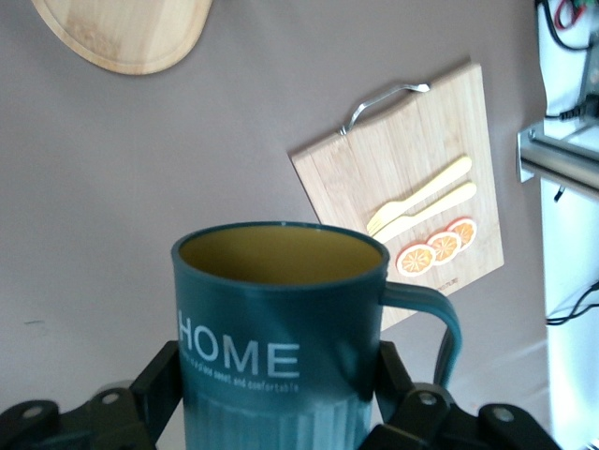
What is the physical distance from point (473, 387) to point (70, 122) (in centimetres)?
85.7

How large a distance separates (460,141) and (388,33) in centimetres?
15.9

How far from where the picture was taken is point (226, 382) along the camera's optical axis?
0.111m

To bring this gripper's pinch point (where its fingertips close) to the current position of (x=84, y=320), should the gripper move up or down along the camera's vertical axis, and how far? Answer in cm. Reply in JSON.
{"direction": "down", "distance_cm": 4.9}

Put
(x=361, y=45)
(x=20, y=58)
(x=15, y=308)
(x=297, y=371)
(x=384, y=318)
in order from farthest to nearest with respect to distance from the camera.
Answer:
(x=384, y=318) → (x=15, y=308) → (x=361, y=45) → (x=20, y=58) → (x=297, y=371)

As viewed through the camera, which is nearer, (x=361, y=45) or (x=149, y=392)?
(x=149, y=392)

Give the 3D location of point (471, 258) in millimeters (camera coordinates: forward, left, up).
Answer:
(554, -259, -45)

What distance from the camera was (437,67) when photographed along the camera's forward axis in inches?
16.19

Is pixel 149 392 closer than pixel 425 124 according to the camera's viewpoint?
Yes

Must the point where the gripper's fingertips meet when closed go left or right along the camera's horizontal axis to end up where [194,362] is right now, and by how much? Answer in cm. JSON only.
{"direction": "left", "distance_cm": 2.5}

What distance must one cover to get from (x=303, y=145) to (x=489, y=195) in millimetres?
280

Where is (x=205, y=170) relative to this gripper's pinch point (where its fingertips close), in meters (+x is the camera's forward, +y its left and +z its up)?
(0.230, 0.095, 0.126)

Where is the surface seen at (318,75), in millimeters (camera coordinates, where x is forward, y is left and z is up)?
(379, -17, 161)

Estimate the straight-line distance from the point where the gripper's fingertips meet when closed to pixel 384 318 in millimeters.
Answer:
446

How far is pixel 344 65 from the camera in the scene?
1.253 ft

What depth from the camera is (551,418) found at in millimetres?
980

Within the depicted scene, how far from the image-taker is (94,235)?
0.395 metres

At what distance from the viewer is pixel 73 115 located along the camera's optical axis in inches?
13.21

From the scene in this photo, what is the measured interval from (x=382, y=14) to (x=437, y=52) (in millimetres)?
81

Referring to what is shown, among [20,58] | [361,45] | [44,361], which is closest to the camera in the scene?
[20,58]

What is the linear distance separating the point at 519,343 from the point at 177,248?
827 millimetres

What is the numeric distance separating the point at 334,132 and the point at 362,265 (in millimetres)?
296

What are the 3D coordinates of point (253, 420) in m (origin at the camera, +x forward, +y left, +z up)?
(0.112, 0.015, -0.059)

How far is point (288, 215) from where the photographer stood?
45.0 cm

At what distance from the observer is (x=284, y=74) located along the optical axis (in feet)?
1.212

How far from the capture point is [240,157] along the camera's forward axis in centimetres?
39.8

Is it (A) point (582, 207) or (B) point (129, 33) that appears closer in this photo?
(B) point (129, 33)
